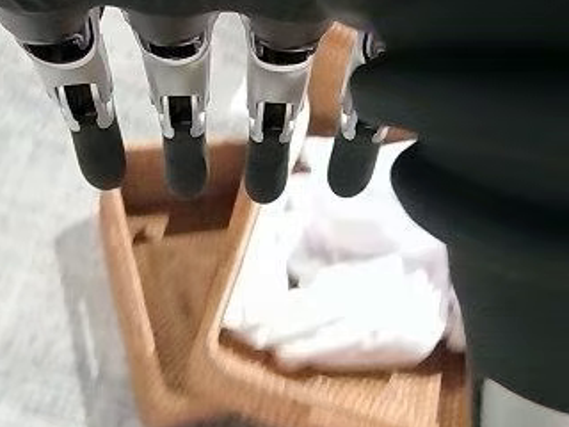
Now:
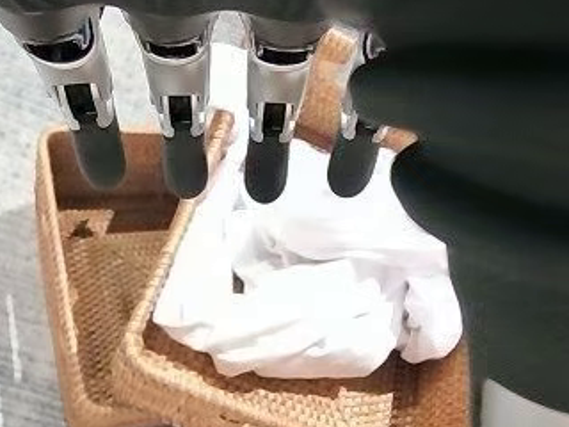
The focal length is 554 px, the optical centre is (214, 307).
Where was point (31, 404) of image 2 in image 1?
[108, 399]
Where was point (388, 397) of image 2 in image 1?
[436, 385]
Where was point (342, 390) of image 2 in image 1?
[393, 378]
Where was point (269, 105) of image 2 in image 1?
on the gripper
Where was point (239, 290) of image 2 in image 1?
[294, 286]
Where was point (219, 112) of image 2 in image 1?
hidden
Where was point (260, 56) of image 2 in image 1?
on the gripper
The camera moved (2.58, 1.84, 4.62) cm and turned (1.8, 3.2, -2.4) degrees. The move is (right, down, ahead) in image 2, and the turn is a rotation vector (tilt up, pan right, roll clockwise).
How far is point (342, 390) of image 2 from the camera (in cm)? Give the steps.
Match in image 1: (393, 378)
Lens distortion: small
With the camera's turn undone = (393, 378) rotated by (-1.8, -3.2, 2.4) degrees = (357, 401)
Parallax in x = 357 − 342 = 15 px
Pixels from centre = 357 − 214 = 143 px
Depth = (focal length × move right − pixels from centre × move ahead) ÷ parallax = (554 × 2.58 − 143 × 4.62) ÷ 15 = (1429.32 − 660.66) ÷ 15 = 768.66 ÷ 15 = 51.2 cm
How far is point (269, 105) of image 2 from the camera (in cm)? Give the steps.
Match in image 1: it moves with the camera, so can't triangulate
Estimated depth ≈ 15.4 cm
